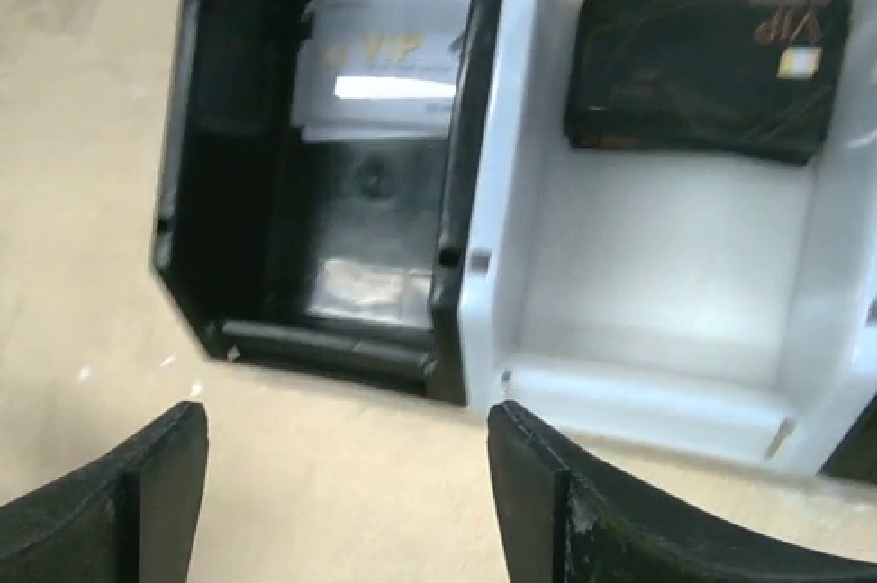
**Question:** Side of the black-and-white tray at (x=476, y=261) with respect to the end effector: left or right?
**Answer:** right

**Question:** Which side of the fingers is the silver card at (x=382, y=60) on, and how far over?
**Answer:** right by 1.5 centimeters

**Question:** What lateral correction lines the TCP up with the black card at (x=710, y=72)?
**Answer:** right by 13.0 centimeters

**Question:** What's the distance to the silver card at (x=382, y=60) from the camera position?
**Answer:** roughly 31.3 centimeters

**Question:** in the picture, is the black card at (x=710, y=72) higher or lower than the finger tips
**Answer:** higher

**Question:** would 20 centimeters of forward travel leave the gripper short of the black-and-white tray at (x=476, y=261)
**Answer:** no

